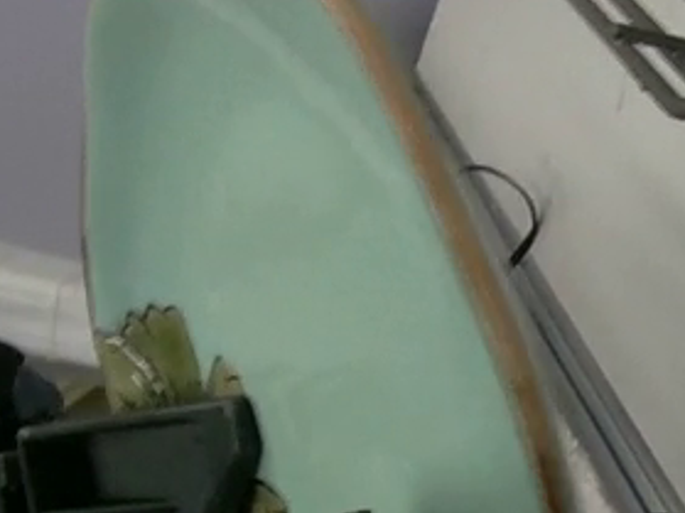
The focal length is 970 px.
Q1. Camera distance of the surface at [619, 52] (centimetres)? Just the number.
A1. 26.3

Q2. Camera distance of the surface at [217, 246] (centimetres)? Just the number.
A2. 21.3

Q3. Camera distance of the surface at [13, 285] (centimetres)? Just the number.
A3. 57.5

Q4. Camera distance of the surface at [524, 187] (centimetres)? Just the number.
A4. 60.6

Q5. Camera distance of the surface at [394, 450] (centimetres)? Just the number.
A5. 15.7

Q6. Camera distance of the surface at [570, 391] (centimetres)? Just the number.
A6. 53.1

